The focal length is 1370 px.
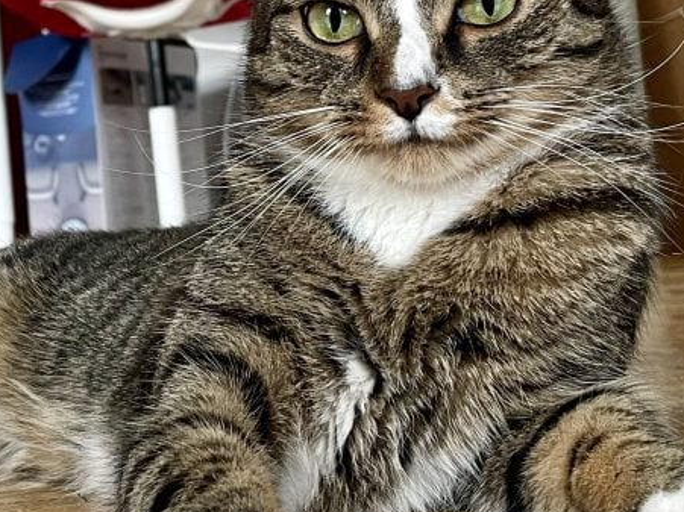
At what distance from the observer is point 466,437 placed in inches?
42.2

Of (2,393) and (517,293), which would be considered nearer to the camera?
(517,293)

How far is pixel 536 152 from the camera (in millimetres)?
1143

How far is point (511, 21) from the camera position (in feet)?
3.82

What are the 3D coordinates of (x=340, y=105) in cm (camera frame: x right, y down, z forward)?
(0, -13, 114)

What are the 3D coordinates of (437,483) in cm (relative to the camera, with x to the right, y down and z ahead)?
(7, 18, 109)

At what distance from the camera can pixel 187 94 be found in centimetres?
414

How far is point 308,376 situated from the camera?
106cm

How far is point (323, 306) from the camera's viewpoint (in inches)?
42.6

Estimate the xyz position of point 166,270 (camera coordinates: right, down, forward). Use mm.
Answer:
(-180, 15, 1391)

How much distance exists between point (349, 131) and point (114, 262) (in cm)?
54

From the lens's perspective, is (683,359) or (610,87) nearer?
(610,87)

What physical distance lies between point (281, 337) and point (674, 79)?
331cm

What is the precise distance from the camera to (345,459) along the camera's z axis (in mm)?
1075

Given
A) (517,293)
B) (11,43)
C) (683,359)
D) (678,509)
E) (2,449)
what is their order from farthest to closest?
(11,43)
(683,359)
(2,449)
(517,293)
(678,509)

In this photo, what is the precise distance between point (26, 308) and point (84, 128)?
208 cm

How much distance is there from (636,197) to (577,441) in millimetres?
255

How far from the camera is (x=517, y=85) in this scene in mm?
1132

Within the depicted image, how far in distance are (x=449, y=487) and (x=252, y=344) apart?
0.19 metres

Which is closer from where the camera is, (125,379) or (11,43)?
(125,379)

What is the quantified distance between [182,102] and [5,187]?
985 mm

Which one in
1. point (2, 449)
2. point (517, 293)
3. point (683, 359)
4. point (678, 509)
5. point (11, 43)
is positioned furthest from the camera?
point (11, 43)

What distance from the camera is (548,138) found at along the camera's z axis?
1.14 m
